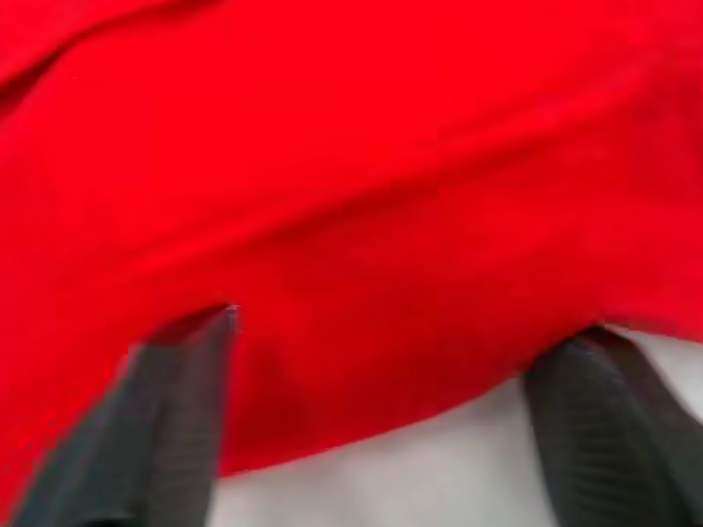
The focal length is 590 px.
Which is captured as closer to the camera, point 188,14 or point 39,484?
point 39,484

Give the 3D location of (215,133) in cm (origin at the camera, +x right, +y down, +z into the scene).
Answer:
(-3.1, -3.0, 13.1)

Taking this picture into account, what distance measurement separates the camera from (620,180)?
0.093m

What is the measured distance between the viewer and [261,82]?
0.129 m

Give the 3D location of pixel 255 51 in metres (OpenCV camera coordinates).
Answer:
(-0.022, -0.048, 0.131)

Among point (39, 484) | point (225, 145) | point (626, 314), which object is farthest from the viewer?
point (225, 145)

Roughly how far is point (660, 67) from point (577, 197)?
25 mm

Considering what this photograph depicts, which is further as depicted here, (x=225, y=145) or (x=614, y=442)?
(x=225, y=145)

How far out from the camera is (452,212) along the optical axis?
0.338 ft

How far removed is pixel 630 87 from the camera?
9.5 centimetres

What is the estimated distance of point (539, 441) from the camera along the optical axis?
0.088 metres

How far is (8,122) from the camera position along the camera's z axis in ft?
0.526

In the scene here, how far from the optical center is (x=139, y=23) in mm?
144

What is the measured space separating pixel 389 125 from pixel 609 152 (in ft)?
0.132

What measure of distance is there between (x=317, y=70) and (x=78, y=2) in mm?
81

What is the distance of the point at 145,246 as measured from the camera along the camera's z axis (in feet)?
0.437

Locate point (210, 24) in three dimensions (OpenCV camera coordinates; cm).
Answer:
(-3.4, -5.7, 13.7)

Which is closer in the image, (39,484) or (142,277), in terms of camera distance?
(39,484)

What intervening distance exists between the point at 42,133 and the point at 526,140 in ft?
0.410

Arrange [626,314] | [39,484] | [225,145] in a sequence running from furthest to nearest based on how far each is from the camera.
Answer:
[225,145] > [626,314] > [39,484]

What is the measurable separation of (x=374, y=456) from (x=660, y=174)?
0.221ft

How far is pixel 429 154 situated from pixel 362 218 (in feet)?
0.056

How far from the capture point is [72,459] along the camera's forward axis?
0.063 m
